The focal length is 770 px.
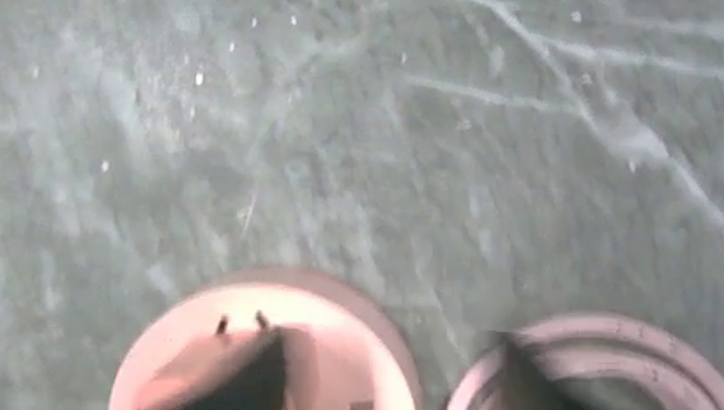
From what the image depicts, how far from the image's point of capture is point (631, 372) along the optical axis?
0.851 ft

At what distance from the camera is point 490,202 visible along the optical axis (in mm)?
258

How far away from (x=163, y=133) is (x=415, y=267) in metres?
0.10

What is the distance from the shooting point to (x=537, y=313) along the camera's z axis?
0.856 ft

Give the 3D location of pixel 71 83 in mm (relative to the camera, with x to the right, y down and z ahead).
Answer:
(-97, -40, 268)

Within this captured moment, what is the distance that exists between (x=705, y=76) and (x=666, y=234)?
5.3cm

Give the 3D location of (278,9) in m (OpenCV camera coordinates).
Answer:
(-0.027, -0.064, 0.258)

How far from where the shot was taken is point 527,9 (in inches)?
9.85

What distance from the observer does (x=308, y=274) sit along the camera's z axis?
26.7cm

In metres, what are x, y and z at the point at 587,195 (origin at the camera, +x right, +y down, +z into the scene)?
(0.076, -0.003, 0.255)

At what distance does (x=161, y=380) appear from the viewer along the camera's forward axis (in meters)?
0.23

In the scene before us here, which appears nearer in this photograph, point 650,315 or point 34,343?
point 650,315

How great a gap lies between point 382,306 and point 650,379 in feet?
0.32

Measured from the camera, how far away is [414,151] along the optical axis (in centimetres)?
25.9

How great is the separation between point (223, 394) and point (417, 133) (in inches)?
6.45

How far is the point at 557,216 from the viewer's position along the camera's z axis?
0.842 feet

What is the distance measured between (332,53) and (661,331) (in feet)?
0.48

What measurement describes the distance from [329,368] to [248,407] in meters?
0.13

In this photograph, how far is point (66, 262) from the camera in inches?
10.84

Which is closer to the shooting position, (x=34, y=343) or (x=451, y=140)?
(x=451, y=140)
